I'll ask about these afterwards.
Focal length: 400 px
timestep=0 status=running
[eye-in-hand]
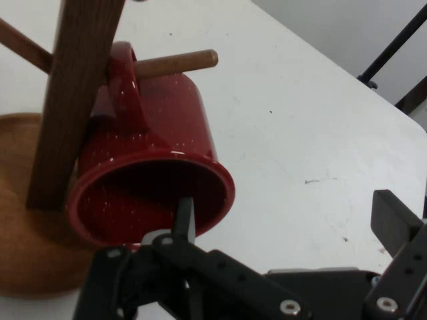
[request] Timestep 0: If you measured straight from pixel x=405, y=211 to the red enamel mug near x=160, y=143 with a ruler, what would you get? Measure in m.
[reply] Approx. 0.121 m
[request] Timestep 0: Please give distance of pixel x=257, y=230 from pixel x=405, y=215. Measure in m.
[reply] Approx. 0.218 m
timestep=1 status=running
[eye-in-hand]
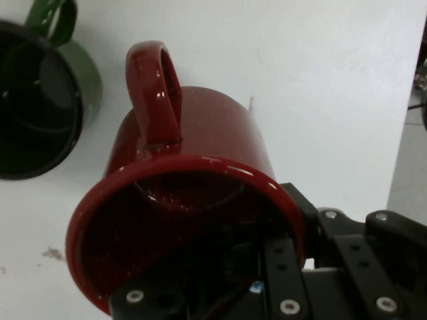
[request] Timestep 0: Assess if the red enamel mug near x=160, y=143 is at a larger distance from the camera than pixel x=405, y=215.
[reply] Yep
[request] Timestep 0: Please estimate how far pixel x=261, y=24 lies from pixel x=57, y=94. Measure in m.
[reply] Approx. 0.467 m
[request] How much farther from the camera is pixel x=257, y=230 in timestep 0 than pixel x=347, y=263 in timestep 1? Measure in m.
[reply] 0.256 m
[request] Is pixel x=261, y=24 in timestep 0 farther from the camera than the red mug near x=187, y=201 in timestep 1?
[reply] Yep
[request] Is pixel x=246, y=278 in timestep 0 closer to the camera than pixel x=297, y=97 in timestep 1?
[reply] Yep
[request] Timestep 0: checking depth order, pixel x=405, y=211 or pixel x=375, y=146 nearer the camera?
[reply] Pixel x=405, y=211
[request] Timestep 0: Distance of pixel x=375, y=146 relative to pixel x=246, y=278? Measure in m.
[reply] Approx. 0.474 m
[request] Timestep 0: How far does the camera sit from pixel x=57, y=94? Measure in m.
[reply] Approx. 0.205 m
